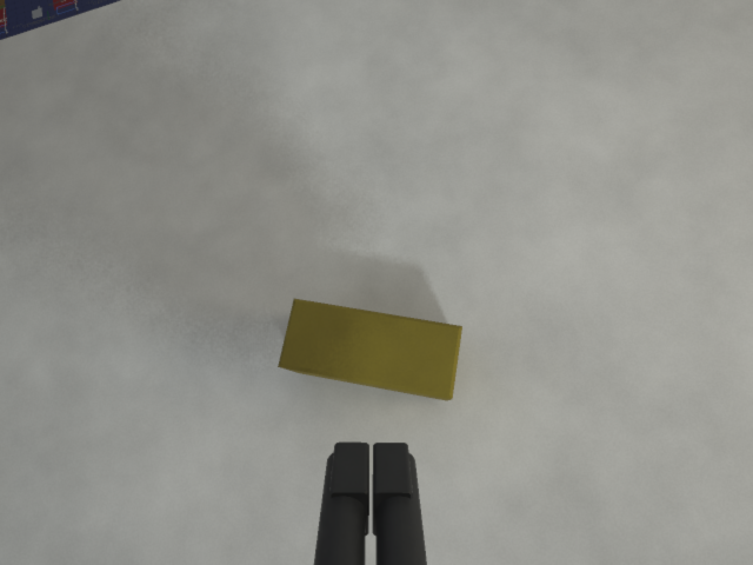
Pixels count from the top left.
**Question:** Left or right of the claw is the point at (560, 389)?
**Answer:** The point at (560, 389) lies to the gripper's right.

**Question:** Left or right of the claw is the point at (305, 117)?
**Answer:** The point at (305, 117) lies to the gripper's left.

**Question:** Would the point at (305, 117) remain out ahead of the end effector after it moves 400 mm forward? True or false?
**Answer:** false

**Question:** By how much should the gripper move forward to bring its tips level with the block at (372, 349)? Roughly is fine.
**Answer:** Moving straight along its axis, the tool tip reaches the level of the block at (372, 349) after 59 mm.

